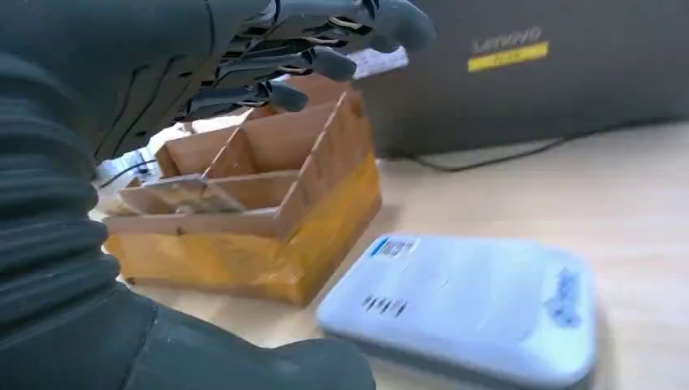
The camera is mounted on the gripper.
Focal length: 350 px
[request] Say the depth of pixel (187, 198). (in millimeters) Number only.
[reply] 254
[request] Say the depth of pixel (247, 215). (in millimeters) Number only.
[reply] 236
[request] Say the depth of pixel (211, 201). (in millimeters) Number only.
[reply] 243
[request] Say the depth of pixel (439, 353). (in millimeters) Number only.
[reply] 161
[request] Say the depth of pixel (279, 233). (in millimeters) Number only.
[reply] 233
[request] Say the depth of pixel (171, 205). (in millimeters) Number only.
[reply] 273
